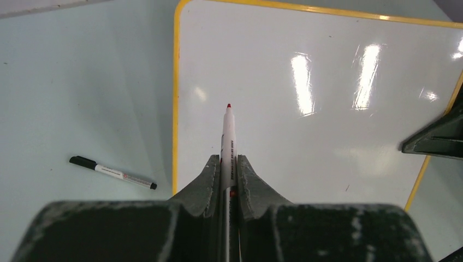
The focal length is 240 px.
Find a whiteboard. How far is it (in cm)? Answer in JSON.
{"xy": [336, 81], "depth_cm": 27.9}
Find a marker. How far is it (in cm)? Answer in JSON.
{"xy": [81, 161], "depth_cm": 36.8}
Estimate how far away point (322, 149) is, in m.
0.310
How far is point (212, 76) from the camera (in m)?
0.273
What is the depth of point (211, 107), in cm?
28.5
